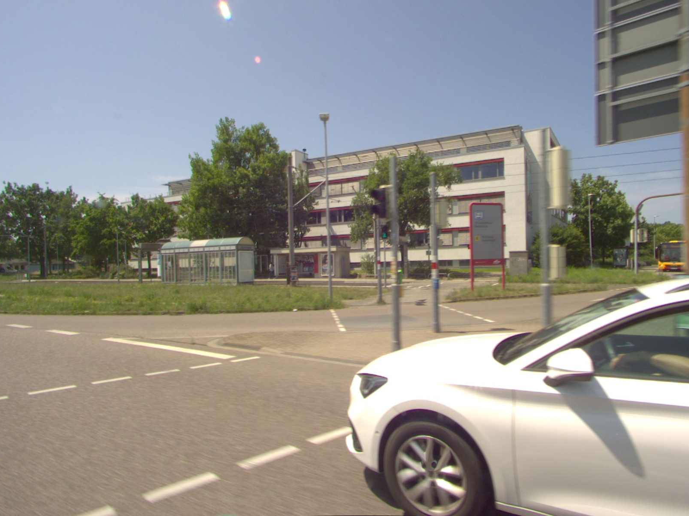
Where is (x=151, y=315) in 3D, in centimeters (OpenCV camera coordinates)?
(-689, 200, 1543)

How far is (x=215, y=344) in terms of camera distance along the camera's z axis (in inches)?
354

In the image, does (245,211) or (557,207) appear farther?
(245,211)

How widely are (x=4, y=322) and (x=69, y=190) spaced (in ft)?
205

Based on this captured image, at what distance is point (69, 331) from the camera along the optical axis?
11.4 metres

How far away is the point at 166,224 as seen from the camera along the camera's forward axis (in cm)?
5142

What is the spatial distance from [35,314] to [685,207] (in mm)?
20111

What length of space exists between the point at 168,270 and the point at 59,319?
15.4 meters

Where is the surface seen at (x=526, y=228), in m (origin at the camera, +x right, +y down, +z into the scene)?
(17.67, -2.71, 40.38)

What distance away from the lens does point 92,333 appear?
10783 millimetres

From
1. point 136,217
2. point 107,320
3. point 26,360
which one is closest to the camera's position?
point 26,360

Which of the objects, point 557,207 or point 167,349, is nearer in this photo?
point 557,207

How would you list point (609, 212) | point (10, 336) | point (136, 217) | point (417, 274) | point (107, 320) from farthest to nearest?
point (136, 217), point (609, 212), point (417, 274), point (107, 320), point (10, 336)

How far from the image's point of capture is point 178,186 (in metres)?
71.0

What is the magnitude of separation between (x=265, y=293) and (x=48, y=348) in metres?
11.5

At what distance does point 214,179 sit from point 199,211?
8.86 metres

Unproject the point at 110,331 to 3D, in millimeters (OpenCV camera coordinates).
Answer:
(-6082, 1848, 11246)

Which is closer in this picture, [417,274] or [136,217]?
[417,274]

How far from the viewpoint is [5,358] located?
7849 millimetres

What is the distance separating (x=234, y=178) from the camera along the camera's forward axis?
41.2 m

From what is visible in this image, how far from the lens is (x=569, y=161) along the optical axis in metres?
6.20

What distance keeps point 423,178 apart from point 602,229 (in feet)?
70.3

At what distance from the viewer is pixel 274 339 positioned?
356 inches
